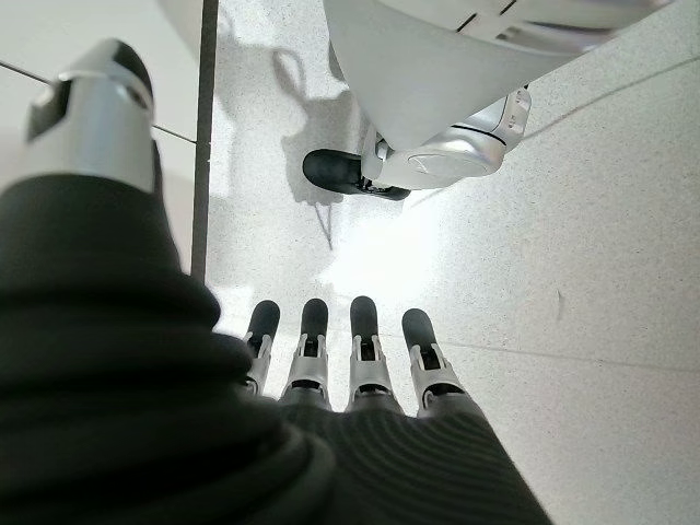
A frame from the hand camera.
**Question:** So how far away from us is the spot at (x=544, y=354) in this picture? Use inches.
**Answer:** About 23.5 inches

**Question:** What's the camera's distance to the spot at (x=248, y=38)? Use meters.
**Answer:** About 0.563 meters

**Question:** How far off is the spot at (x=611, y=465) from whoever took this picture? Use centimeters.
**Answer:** About 61.3 centimeters

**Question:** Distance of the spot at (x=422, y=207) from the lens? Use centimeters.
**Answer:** About 57.7 centimeters

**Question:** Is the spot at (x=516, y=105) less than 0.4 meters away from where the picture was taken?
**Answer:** Yes

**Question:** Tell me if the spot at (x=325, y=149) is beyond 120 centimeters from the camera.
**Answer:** No

